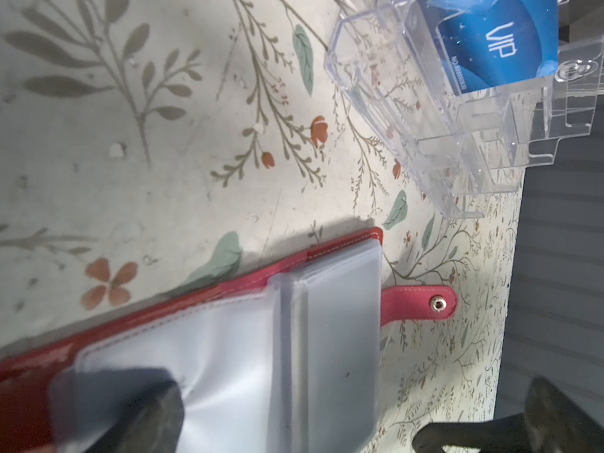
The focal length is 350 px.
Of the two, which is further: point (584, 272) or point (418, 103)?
point (584, 272)

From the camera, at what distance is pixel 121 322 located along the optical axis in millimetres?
96

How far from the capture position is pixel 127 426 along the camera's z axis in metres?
0.085

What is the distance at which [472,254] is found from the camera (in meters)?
0.373

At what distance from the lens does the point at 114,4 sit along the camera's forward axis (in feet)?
0.273

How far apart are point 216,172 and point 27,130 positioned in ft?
0.145

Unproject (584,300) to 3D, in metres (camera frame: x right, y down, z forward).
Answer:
(0.536, 0.132, 0.600)

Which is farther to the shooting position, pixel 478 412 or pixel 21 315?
pixel 478 412

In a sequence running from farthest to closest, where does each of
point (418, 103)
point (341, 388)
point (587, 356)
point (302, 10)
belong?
point (587, 356) > point (418, 103) > point (341, 388) > point (302, 10)

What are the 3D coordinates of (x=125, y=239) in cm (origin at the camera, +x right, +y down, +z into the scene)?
(-4.3, 0.2, 9.4)

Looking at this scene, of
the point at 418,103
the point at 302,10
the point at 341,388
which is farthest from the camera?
the point at 418,103

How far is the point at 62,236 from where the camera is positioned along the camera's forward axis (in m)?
0.084

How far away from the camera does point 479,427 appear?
0.167 metres

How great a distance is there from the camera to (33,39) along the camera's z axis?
75 millimetres

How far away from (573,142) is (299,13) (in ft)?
2.506

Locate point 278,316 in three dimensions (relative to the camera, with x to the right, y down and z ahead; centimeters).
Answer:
(-0.7, 3.0, 13.1)

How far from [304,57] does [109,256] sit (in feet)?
0.296

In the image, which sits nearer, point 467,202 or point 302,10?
point 302,10

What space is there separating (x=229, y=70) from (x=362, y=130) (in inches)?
3.14

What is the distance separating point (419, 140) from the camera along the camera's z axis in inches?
8.50

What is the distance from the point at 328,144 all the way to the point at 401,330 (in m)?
0.146

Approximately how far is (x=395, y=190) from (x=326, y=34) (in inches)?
3.81

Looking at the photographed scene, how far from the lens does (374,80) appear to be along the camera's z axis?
166 millimetres
